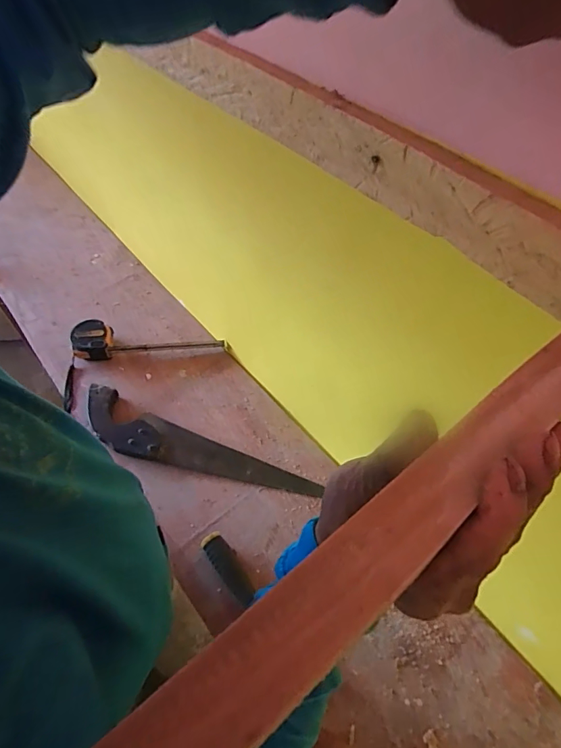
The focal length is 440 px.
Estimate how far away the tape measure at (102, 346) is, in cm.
85.9
